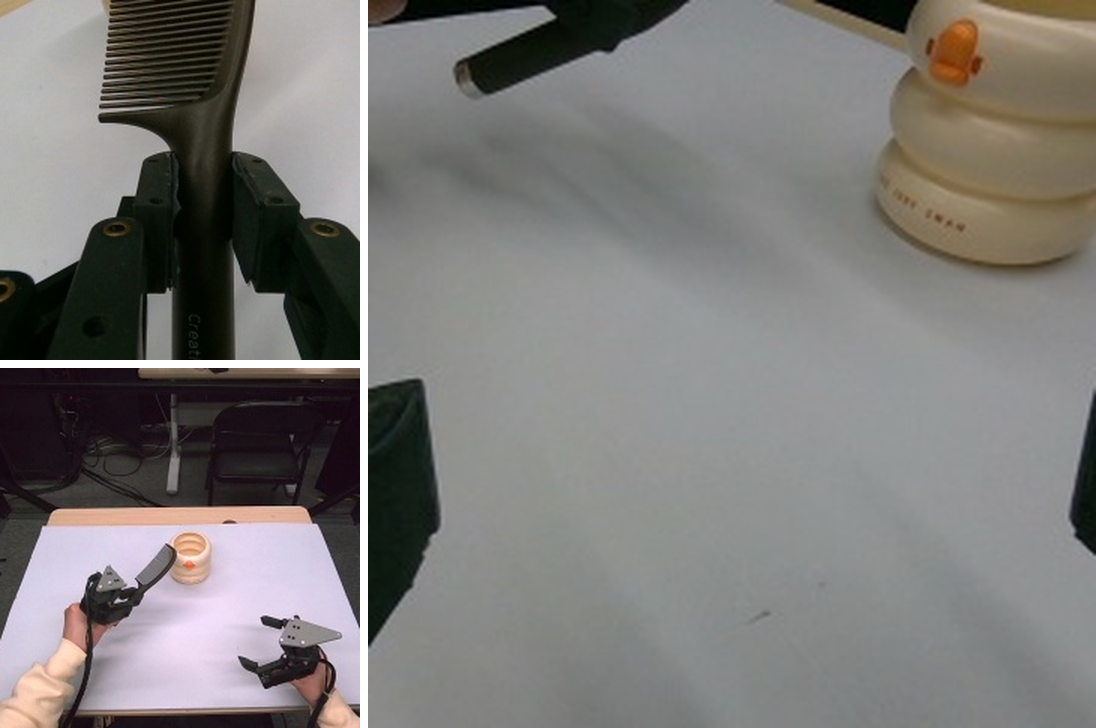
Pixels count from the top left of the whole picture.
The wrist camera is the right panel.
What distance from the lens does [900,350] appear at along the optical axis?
9.84 inches

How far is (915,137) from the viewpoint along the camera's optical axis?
10.97 inches

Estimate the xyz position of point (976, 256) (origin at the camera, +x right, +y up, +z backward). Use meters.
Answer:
(0.105, 0.046, -0.289)

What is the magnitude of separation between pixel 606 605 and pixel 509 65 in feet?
0.786

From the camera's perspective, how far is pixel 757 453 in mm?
208

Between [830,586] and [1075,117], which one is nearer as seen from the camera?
[830,586]

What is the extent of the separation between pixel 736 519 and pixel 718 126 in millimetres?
275

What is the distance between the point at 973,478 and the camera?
0.207 meters

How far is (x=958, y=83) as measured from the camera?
0.824ft

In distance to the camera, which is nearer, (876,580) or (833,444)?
(876,580)

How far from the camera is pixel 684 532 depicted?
7.27 inches

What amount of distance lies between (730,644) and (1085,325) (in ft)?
0.642

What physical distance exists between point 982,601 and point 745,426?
8.4 centimetres

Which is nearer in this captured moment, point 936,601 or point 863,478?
point 936,601

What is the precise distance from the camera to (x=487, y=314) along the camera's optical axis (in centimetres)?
25.0

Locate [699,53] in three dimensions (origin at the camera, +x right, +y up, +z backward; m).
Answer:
(-0.024, 0.231, -0.487)

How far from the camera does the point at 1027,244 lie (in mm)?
282
